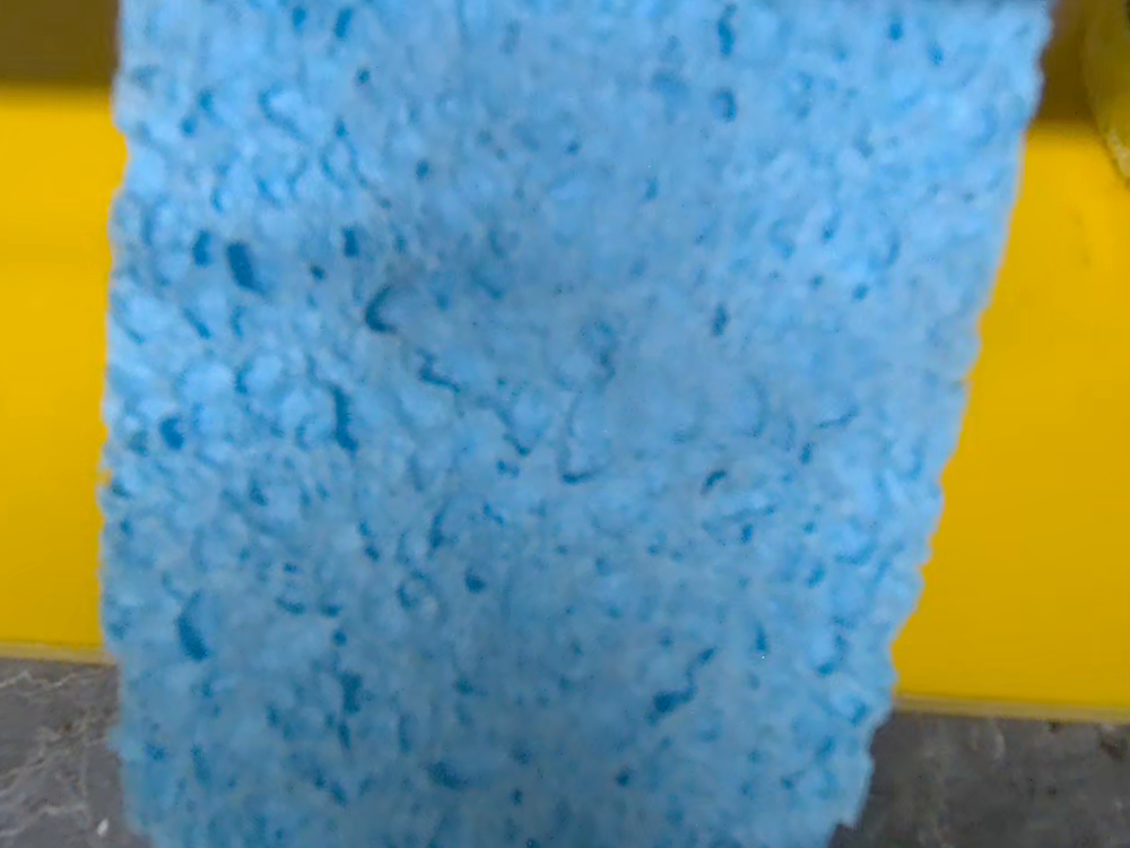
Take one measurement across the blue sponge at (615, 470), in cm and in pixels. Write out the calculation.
Actual size ≈ 7.6 cm
Endpoints: (107, 395), (936, 518)
Size in pixels = √((936 - 107)² + (518 - 395)²) = 838 px
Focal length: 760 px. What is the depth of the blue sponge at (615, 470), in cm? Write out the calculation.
Depth = focal length · actual size / size in pixels = 760 · 7.6 / 838 = 6.9 cm
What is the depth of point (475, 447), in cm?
6.7
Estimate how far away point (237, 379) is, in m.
0.064
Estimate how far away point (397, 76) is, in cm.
6.2
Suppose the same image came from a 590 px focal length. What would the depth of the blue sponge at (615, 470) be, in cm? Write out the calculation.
Depth = focal length · actual size / size in pixels = 590 · 7.6 / 838 = 5.4 cm
